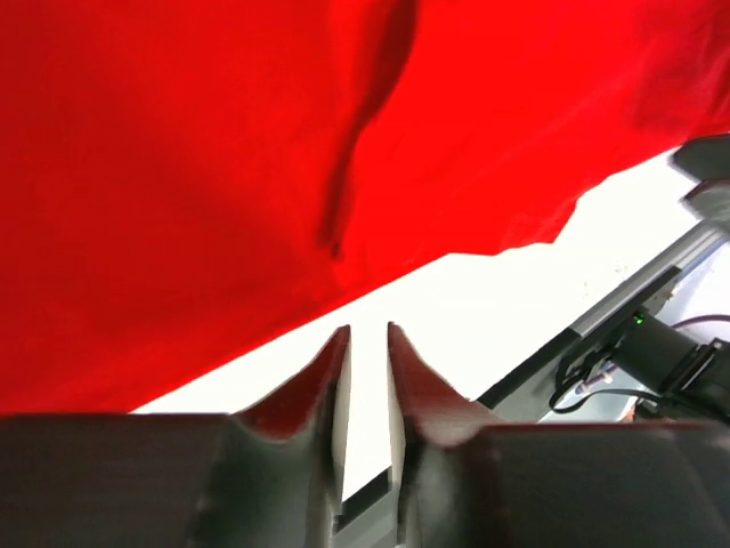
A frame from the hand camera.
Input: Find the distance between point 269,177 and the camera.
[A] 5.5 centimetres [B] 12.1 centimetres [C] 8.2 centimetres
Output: [B]
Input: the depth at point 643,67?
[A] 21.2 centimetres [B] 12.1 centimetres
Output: [A]
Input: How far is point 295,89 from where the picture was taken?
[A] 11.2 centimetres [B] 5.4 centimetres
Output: [A]
